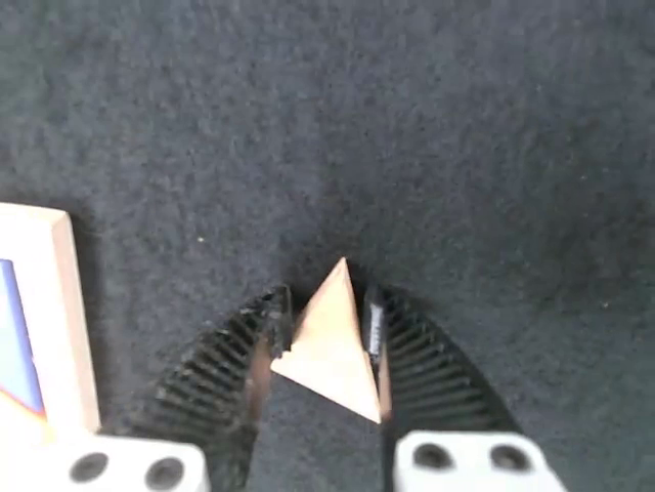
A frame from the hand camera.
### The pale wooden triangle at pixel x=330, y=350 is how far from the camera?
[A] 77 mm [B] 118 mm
[B]

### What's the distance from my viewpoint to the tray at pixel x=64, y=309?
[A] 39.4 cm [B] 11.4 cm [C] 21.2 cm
[B]

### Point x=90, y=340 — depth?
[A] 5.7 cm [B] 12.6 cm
[B]

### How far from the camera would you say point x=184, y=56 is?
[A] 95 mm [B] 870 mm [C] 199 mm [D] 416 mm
[A]

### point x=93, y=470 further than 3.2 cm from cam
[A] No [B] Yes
[B]

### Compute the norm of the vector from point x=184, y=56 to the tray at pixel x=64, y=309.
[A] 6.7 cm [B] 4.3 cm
[A]

